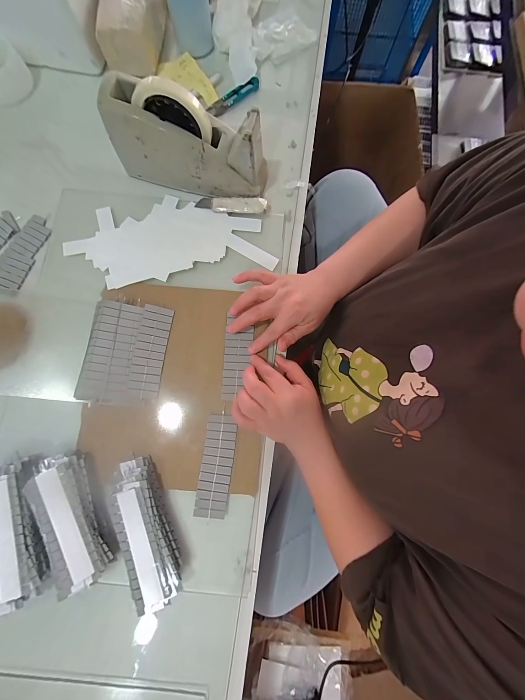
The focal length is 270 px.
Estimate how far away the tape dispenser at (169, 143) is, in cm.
37.2
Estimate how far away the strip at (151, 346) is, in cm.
36.8
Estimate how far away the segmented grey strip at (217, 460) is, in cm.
35.1
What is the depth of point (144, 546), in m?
0.31
